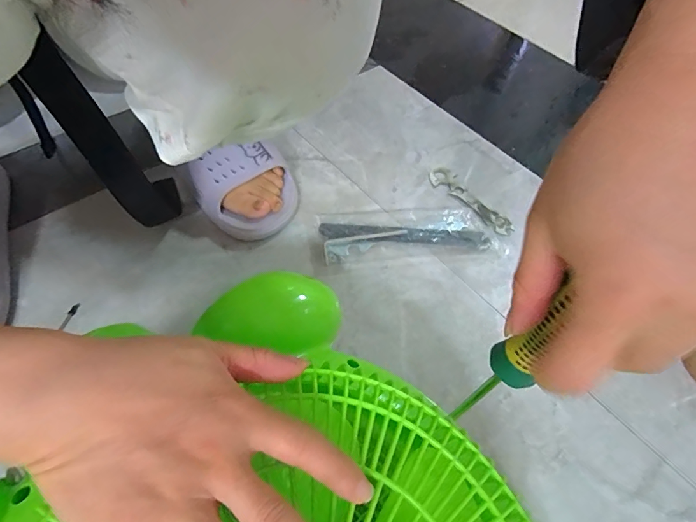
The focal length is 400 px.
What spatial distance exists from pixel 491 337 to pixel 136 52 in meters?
0.367

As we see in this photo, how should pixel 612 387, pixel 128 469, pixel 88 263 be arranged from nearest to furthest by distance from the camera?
1. pixel 128 469
2. pixel 612 387
3. pixel 88 263

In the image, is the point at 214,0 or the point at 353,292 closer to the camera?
the point at 214,0

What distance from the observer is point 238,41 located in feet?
0.540

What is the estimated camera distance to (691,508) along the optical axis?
1.099 feet

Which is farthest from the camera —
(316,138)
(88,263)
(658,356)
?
(316,138)

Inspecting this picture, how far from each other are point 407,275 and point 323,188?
0.521 ft

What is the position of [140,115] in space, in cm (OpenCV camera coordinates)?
(-12.3, -8.6, 23.6)

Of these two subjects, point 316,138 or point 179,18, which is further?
point 316,138

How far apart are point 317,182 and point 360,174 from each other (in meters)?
0.059

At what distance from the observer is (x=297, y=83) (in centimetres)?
18.8

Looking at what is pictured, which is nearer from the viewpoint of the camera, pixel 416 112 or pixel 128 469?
pixel 128 469

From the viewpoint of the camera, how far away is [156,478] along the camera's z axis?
0.155 m

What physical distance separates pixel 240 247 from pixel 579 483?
397 millimetres

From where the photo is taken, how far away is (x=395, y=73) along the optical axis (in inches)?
26.10

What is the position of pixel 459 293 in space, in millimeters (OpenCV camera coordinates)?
(122, 35, 430)

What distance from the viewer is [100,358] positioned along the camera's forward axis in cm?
16.6

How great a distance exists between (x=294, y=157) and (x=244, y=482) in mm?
436

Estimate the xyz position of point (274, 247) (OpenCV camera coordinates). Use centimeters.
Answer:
(-8.3, -1.5, 44.9)

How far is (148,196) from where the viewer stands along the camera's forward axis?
353 millimetres

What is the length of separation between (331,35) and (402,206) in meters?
0.333

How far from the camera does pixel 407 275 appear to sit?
0.439 m

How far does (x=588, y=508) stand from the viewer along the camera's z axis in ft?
1.097
